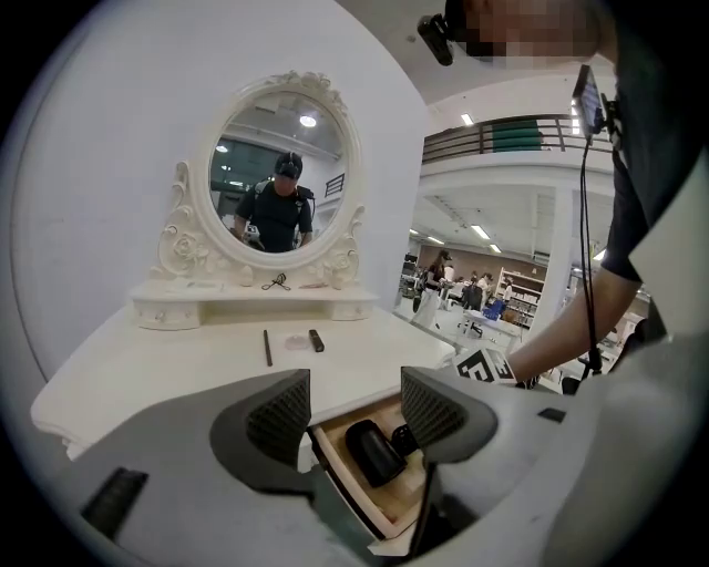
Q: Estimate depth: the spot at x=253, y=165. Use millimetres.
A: ~421 mm
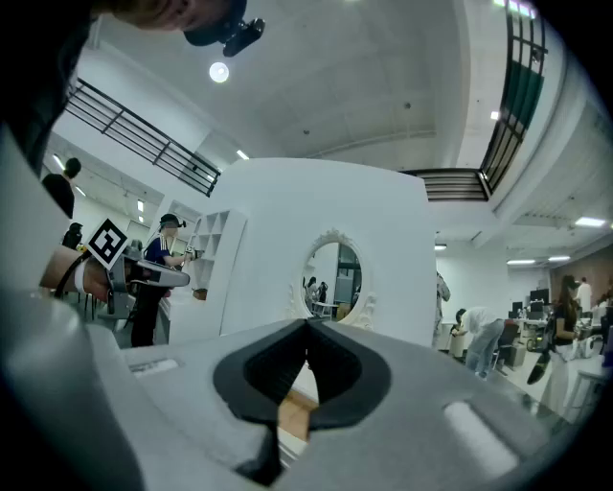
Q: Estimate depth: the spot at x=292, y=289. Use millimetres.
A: ~1083 mm
